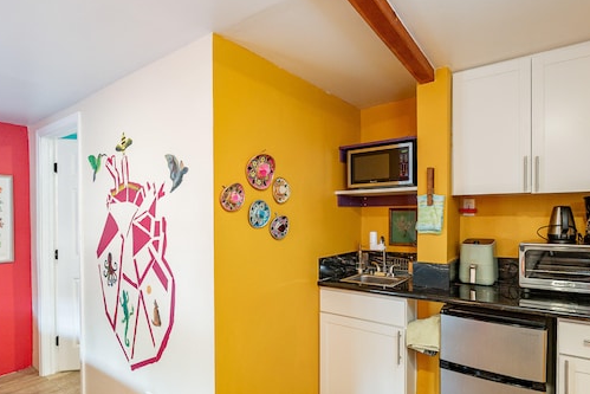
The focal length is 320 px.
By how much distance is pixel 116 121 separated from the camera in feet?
7.22

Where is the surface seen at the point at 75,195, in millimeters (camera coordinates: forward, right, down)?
(3127, -1981, 5)

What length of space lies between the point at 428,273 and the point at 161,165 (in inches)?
67.2

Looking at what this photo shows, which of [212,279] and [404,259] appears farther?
[404,259]

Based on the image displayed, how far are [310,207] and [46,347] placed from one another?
2.73 m

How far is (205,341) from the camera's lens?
63.0 inches

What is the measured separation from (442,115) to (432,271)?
964 mm

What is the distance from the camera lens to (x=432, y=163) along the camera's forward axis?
1.95 m

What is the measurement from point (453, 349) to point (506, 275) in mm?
720

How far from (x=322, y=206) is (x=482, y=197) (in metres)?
1.13

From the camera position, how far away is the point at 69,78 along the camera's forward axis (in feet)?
7.15

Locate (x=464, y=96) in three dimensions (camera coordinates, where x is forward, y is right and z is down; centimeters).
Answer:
(194, 105, -61)

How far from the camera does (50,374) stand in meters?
2.99

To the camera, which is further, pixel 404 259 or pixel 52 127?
pixel 52 127

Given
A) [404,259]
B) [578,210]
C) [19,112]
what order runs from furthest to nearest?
[19,112] → [404,259] → [578,210]

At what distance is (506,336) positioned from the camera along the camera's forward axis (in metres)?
1.47

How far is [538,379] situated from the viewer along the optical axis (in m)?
1.39

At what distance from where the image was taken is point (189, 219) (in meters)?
1.69

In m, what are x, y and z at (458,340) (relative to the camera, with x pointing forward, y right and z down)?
(1.62, 0.89, 0.78)

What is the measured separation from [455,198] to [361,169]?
669 millimetres

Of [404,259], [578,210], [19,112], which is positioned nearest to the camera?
[578,210]

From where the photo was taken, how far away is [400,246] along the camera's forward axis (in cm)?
246
